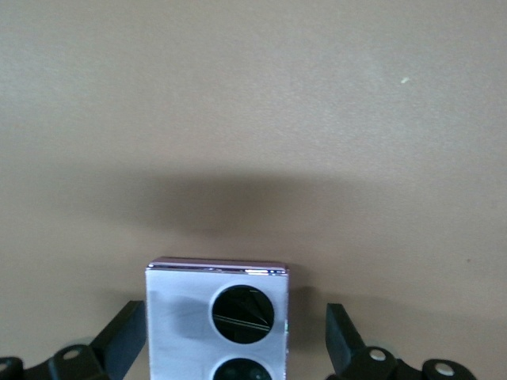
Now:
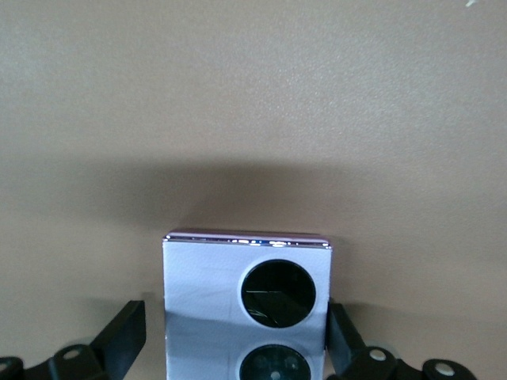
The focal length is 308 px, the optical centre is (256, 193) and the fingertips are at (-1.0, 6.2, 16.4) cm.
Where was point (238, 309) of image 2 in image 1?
[209, 327]
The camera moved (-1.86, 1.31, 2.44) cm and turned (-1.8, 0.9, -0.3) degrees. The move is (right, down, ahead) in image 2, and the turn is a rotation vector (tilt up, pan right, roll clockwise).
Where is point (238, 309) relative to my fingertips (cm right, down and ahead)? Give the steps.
Match in image 1: (209, 327)
Lens distortion: small
Without the rotation = (209, 327) rotated by (1.8, -0.9, 0.3) degrees = (204, 316)
Disparity in x = 204 - 238 = -34 px
Pixels from centre = 204 - 256 = -52 px
Depth = (focal length × move right - pixels from centre × move ahead) / disparity = (308 × (-1.86) - (-52) × 2.44) / (-34) = (-572.88 - (-126.88)) / (-34) = -446 / (-34) = 13.1 cm
Right of the camera = (x - centre x) × depth / focal length = (238 - 256) × 13.1 / 308 = -0.8 cm
Down from the camera = (y - centre y) × depth / focal length = (309 - 193) × 13.1 / 308 = 4.9 cm
From the fingertips = (right, down, depth) - fingertips = (-0.8, 4.9, 13.1) - (-1.0, 6.2, 16.4) = (0.2, -1.3, -3.3) cm
Between the fingers? maybe
